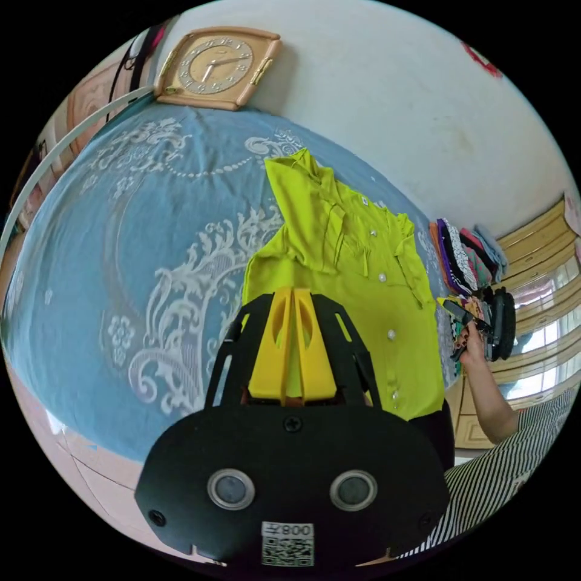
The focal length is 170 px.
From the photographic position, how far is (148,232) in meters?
0.265

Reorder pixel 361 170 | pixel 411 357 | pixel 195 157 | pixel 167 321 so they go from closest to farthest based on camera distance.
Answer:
1. pixel 167 321
2. pixel 195 157
3. pixel 411 357
4. pixel 361 170

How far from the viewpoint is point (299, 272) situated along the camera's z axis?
0.386m

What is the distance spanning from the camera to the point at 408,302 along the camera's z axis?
56.7 cm

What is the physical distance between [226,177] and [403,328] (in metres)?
0.730

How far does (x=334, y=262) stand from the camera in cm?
44.6

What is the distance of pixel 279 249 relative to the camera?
1.181 ft

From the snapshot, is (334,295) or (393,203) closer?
(334,295)

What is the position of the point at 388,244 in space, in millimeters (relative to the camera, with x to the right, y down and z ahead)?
(383, -203, 601)

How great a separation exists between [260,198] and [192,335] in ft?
1.223

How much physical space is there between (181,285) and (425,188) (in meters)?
1.623

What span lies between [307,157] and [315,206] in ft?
0.672

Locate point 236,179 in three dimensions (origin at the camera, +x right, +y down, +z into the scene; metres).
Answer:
(-0.158, -0.325, 0.398)

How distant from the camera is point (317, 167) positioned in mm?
483

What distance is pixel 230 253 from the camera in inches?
13.23

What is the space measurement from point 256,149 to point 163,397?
0.754m

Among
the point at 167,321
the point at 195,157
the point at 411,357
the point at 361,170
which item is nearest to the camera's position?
the point at 167,321

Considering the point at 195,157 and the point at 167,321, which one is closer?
the point at 167,321

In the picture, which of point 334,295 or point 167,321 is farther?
point 334,295

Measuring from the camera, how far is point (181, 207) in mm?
311

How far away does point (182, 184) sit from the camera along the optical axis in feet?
1.059

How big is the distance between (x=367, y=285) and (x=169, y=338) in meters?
0.513

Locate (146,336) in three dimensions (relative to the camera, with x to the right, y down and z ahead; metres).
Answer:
(-0.252, 0.070, 0.223)
